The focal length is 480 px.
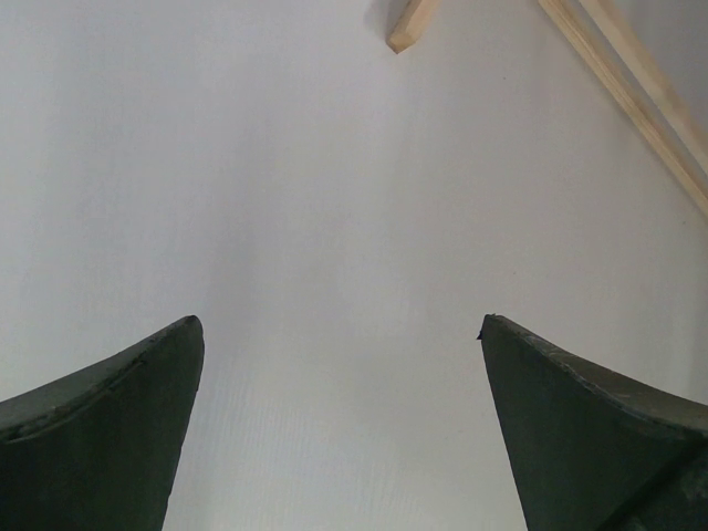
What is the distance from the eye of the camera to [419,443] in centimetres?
35.7

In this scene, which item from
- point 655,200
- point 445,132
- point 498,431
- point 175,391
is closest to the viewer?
point 175,391

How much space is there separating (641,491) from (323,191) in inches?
10.16

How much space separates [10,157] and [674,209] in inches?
23.33

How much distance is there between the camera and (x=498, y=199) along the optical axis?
1.266 ft

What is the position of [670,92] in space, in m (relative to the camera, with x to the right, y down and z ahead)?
(0.287, -0.157, 0.431)

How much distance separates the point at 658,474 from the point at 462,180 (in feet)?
1.04

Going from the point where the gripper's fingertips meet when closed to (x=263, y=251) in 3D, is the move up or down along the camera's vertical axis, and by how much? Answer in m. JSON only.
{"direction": "up", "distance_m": 0.027}

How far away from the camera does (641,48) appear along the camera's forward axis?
1.333 ft

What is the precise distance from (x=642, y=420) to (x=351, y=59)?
0.29 m

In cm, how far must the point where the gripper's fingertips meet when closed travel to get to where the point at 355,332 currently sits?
17.7

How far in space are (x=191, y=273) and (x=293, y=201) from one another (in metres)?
0.08

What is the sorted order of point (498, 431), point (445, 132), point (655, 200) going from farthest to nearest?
point (655, 200) → point (498, 431) → point (445, 132)

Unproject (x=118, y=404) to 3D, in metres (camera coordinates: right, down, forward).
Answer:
(-0.047, 0.028, 0.093)

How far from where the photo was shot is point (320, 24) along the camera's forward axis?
0.987ft

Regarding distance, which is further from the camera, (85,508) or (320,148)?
(320,148)

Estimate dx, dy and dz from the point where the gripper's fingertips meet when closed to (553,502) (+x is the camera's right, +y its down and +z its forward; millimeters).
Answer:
(46, 32, -50)

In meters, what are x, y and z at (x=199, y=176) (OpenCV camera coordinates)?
(-0.088, -0.051, 0.268)

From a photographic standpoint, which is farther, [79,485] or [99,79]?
[99,79]

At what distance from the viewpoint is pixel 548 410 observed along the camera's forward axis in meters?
0.10

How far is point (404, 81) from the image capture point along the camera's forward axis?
33.5cm

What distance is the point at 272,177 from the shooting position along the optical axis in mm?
290

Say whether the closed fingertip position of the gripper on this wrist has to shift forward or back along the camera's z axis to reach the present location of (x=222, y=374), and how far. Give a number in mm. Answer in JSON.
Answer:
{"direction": "forward", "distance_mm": 131}

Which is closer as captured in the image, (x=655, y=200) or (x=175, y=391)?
(x=175, y=391)

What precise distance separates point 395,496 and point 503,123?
30.1cm

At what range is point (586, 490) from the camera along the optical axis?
3.38 inches

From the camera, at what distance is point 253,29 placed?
28.0 centimetres
